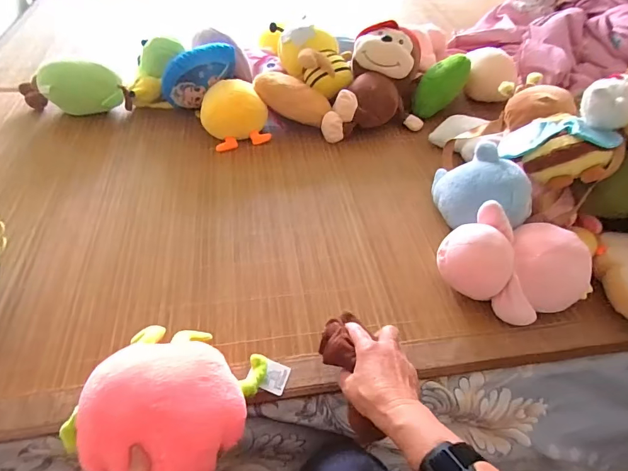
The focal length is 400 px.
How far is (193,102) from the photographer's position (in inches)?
37.71

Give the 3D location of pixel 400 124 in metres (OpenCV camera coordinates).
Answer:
(0.216, -0.276, 0.999)

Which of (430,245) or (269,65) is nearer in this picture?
(430,245)

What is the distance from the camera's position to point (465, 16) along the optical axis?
1519 mm

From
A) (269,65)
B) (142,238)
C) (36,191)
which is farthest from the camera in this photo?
(269,65)

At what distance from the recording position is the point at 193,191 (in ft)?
2.634

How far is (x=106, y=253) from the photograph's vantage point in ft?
2.233

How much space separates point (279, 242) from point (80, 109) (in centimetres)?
62.2

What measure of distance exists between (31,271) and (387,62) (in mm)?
845

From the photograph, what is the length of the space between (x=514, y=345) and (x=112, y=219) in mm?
712

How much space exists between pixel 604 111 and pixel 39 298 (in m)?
0.923

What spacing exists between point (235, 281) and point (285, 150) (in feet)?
1.262

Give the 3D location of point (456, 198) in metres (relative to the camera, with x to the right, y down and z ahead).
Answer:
(0.250, -0.066, 0.704)

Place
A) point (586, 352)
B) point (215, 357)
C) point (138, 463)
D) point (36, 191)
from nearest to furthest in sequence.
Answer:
point (138, 463), point (215, 357), point (586, 352), point (36, 191)

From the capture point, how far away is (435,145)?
0.949 m

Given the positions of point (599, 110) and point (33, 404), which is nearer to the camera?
point (33, 404)

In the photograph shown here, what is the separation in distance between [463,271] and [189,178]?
0.561m

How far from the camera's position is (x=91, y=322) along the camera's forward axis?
58.7 cm

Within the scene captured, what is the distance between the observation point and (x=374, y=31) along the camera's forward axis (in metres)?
1.010

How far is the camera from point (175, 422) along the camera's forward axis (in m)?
0.427

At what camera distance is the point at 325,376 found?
54.4 centimetres

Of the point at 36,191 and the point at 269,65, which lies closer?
the point at 36,191

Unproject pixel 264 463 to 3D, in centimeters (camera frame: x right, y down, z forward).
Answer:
(-6.8, 31.7, 55.9)
